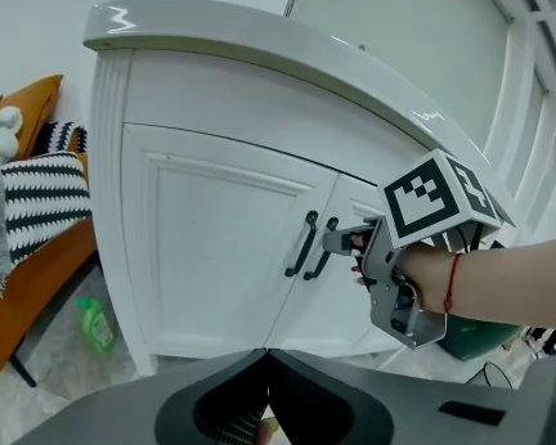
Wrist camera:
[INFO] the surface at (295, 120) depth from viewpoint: 234 mm.
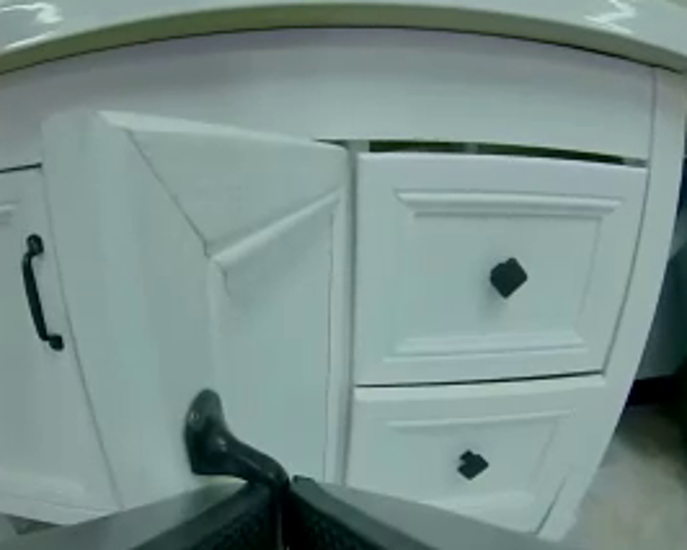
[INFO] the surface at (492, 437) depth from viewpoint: 412 mm.
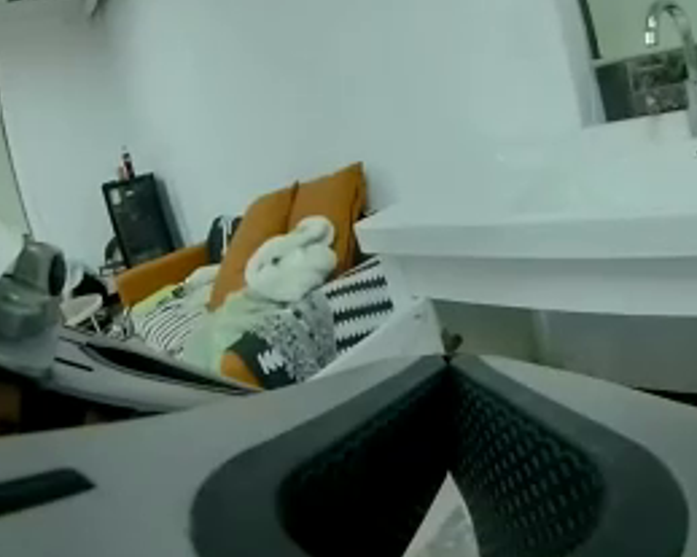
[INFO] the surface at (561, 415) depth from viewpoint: 78 mm.
